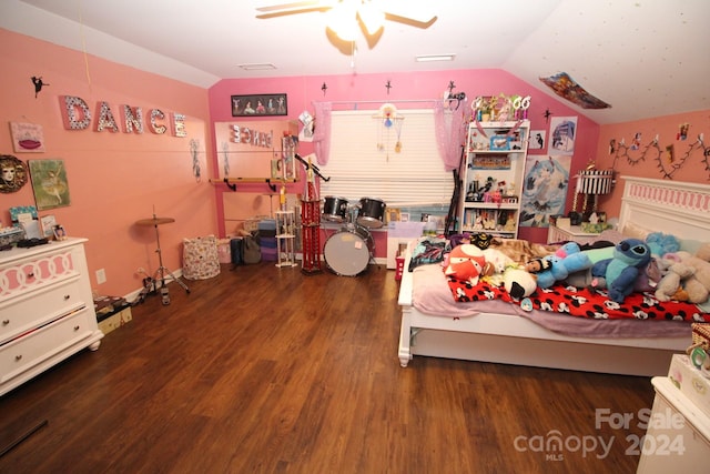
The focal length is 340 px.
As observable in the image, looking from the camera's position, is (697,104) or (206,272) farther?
(206,272)

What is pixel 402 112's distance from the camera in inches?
166

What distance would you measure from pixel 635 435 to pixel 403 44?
10.9 feet

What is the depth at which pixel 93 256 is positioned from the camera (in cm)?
307

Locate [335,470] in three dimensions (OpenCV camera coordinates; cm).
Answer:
(-9, 112, 164)

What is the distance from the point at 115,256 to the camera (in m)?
3.28

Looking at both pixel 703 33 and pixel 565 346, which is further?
pixel 565 346

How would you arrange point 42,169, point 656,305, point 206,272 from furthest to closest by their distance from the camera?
1. point 206,272
2. point 42,169
3. point 656,305

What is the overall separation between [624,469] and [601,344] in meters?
0.80

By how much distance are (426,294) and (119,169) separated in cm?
308

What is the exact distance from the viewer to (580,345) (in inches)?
91.1

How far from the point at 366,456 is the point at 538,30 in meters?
3.22

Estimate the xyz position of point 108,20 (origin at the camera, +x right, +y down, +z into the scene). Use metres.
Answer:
(-1.86, -1.63, 2.58)

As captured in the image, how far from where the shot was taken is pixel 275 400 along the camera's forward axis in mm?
2100

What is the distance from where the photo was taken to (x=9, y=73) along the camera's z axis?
238cm

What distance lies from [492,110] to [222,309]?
11.5 feet

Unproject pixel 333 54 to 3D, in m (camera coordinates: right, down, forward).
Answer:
(-0.22, -1.85, 3.48)

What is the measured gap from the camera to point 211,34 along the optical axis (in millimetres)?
2875

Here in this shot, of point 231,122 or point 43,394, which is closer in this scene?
point 43,394

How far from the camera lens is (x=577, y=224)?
3.71 meters

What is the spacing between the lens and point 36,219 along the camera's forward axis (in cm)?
254

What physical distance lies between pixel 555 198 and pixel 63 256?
4820 mm

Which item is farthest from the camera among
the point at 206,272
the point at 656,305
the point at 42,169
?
the point at 206,272
